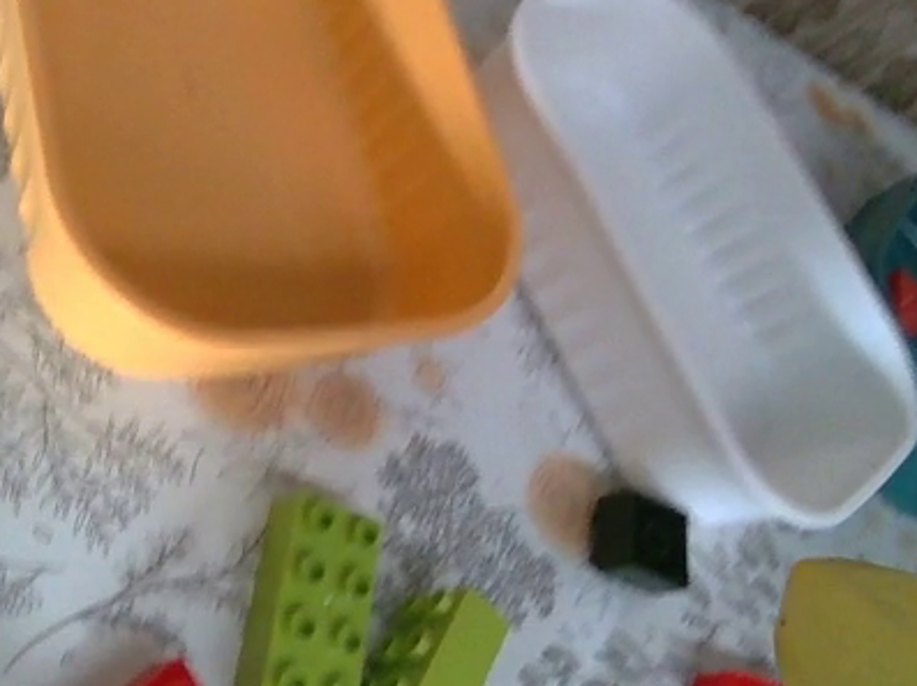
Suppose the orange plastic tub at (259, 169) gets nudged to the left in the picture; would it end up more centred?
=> no
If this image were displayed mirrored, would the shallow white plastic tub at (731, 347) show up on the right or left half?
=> left
